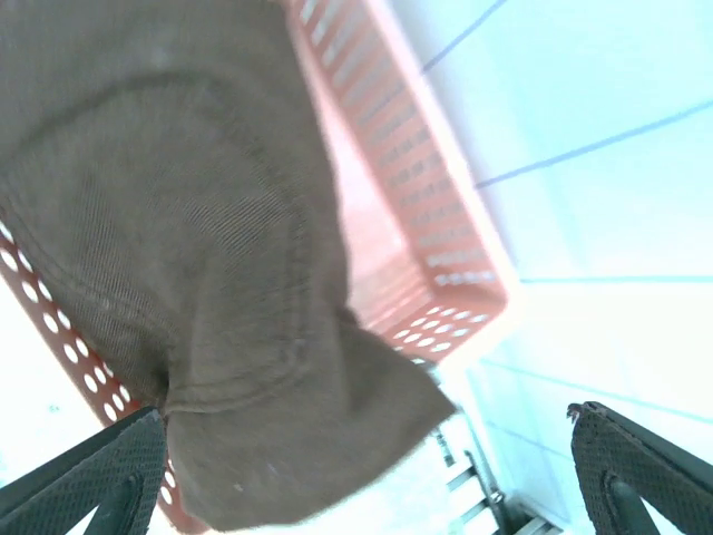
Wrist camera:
(1) Which one is closer to the lens, point [499, 298] or point [634, 489], in this image?
Solution: point [634, 489]
(2) Along the viewing direction, how far away is point [303, 501], in inches?
Solution: 6.5 inches
(3) depth from camera for point [370, 159]
Answer in inches.
Solution: 11.6 inches
(4) 3.8 inches: is point [116, 347] farther than that from the camera?
Solution: yes
(5) Compute the depth of point [15, 343] in camera coordinates. Answer in inches.
Solution: 9.1 inches
(6) How far from point [370, 159] is point [499, 298], in inches?
Solution: 4.9 inches
